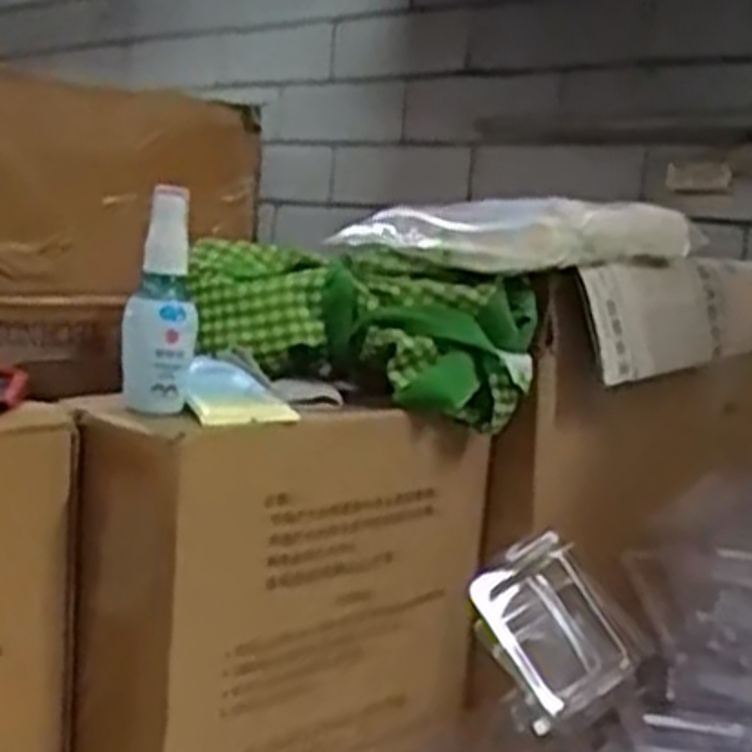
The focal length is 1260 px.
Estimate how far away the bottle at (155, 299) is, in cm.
69.2
